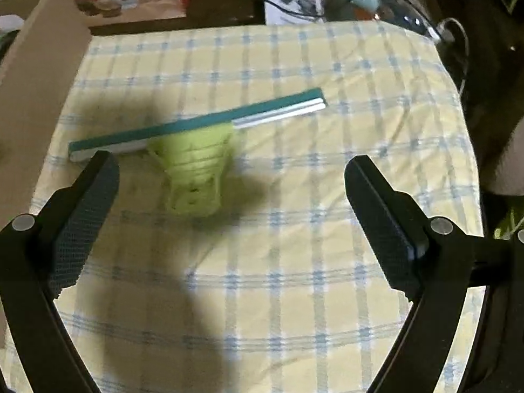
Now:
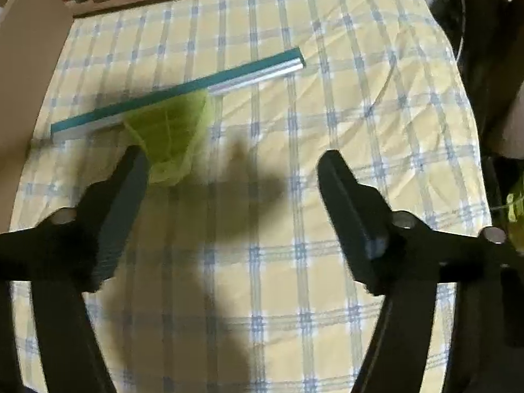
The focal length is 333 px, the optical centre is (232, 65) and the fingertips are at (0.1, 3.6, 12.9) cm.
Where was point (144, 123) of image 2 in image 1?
[169, 151]
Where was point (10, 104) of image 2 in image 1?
[28, 117]
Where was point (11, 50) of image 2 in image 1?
[32, 64]
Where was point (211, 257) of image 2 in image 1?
[233, 282]
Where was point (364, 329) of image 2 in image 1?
[374, 347]
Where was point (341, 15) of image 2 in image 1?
[360, 58]
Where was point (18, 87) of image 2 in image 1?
[37, 101]
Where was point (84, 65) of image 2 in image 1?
[104, 85]
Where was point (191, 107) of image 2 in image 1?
[216, 138]
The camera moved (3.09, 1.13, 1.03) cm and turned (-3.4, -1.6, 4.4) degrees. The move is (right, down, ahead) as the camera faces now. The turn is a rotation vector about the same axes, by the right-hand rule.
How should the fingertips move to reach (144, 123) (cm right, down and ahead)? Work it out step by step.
Same point in image 1: (169, 151)
Lens distortion: small
With the camera's turn undone = (169, 151) rotated by (3.4, 1.6, -4.4) degrees = (185, 134)
Parallax in x = 185 - 144 = 41 px
Pixels from centre = 185 - 232 = -47 px
Depth = (focal length * move right - pixels from centre * move ahead) / parallax = (333 * 3.09 - (-47) * 1.03) / 41 = (1028.97 - (-48.41)) / 41 = 1077.38 / 41 = 26.3 cm
Right of the camera ≈ -7.2 cm
Down from the camera ≈ 4.8 cm
Offset = (right, down, depth) - fingertips = (-7.2, 4.8, 26.3) - (0.1, 3.6, 12.9) = (-7.3, 1.2, 13.4) cm
Would closing now pinch that exact spot? no
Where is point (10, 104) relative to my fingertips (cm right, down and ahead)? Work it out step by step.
Same point in image 1: (28, 117)
Lens distortion: too large to triangulate
Depth ≈ 25.4 cm
Right of the camera ≈ -20.4 cm
Down from the camera ≈ 3.7 cm
Offset = (right, down, depth) - fingertips = (-20.4, 3.7, 25.4) - (0.1, 3.6, 12.9) = (-20.5, 0.1, 12.5) cm
Would closing now pinch that exact spot? no
